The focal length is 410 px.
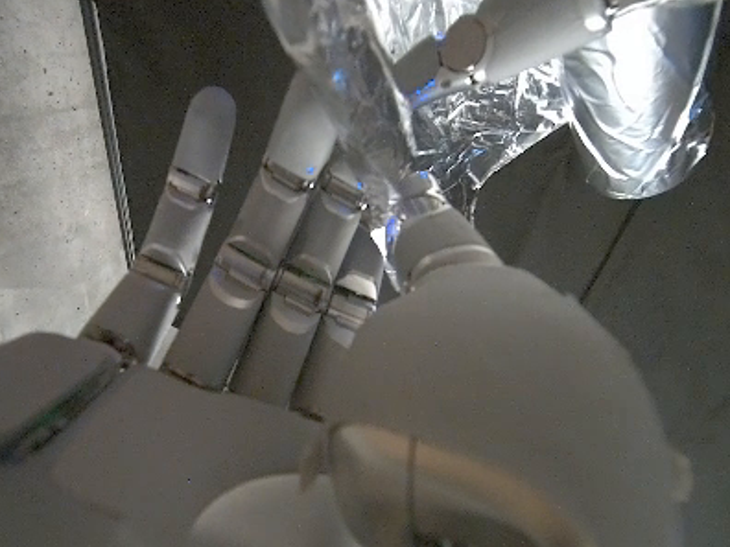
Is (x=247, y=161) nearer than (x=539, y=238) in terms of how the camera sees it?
No

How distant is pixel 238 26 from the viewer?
52.7 cm

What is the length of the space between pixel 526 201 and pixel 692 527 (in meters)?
0.481

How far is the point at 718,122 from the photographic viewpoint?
451mm

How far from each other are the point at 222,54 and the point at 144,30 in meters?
0.137

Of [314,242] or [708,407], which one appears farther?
[708,407]

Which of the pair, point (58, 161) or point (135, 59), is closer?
point (135, 59)

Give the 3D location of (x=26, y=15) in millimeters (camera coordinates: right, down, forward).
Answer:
(-528, -375, 579)

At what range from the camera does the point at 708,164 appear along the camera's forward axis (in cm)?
46.4

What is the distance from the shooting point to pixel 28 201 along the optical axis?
650mm

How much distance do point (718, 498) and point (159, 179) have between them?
903 millimetres

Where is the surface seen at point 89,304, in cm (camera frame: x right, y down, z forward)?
(-64.5, 6.6, 85.5)

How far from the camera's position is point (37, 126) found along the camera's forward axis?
0.637 meters

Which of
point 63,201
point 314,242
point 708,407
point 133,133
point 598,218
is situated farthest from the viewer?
point 63,201

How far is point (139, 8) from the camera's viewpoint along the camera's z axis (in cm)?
55.8

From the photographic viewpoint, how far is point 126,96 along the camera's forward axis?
2.047 ft

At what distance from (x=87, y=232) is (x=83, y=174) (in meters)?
0.118

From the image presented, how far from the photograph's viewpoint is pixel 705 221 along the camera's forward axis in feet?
1.584

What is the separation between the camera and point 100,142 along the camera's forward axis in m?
0.781

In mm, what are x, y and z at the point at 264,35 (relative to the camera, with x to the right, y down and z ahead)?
(-130, -276, 521)

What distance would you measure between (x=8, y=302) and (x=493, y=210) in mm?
824

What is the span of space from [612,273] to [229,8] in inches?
21.50

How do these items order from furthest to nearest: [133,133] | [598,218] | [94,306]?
[94,306]
[133,133]
[598,218]
